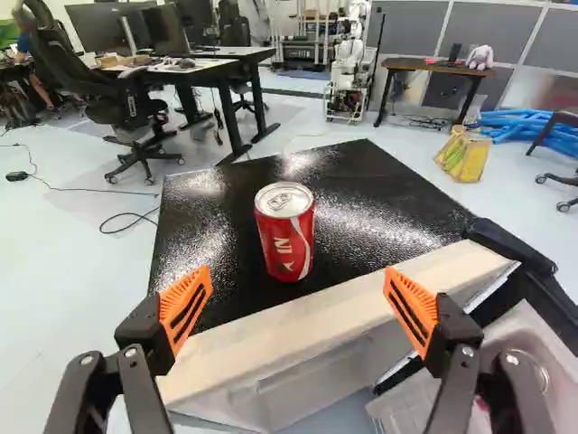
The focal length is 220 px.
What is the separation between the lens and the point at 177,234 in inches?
12.31

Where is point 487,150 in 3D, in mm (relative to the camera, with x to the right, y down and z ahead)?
(1491, -586, 1672)

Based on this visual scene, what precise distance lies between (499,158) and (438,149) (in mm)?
565

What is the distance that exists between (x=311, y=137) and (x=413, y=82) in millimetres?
1542

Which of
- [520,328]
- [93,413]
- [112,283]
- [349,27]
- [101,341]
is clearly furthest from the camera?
[349,27]

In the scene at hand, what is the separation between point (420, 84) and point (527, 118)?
1.223m

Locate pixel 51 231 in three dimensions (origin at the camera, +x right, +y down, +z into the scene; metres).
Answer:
(-1.682, 0.047, 1.427)

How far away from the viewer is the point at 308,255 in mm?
241

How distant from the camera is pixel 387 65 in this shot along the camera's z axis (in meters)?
2.364

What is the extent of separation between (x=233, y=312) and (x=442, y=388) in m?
0.195

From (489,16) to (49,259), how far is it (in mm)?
4340

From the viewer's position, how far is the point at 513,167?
1.965m

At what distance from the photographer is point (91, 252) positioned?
1290 mm

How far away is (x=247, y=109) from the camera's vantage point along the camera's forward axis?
3134 millimetres

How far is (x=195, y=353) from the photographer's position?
0.663 ft

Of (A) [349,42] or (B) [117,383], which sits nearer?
(B) [117,383]

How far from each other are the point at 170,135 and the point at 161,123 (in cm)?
15.3

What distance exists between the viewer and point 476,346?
0.116 metres

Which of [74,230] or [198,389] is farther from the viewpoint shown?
[74,230]

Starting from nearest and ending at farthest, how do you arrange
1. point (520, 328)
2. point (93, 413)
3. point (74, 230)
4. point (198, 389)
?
1. point (93, 413)
2. point (198, 389)
3. point (520, 328)
4. point (74, 230)

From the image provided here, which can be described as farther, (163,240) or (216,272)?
(163,240)

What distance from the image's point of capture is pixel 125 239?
1365 millimetres

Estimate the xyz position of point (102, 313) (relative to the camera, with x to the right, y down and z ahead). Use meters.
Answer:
(-0.938, 0.424, 1.020)
